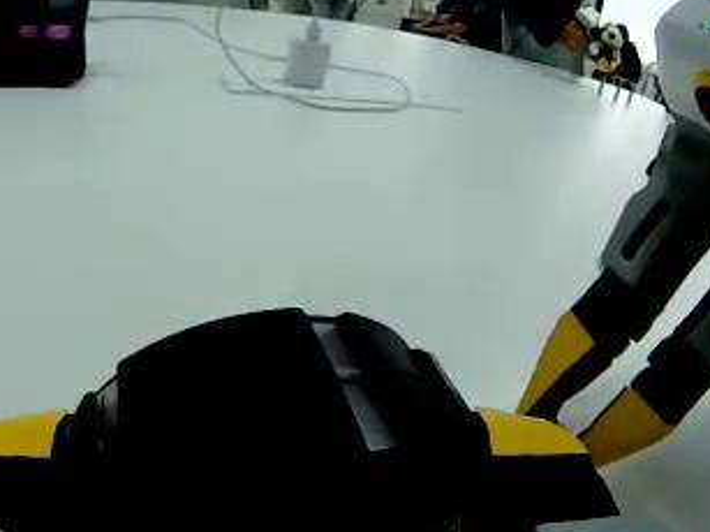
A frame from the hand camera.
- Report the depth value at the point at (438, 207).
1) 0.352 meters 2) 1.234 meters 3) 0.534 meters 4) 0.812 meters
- 1
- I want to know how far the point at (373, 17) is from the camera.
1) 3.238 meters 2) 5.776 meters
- 1
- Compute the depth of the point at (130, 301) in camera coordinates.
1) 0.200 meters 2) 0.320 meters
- 1
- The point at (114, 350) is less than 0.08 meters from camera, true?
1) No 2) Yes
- 1
